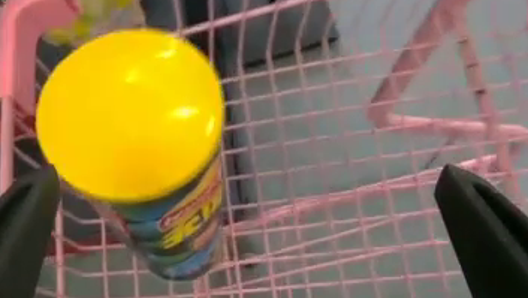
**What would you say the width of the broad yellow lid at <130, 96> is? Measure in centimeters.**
Around 6.8 centimeters, I'd say.

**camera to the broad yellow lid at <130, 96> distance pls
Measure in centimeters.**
17.6 centimeters, roughly.

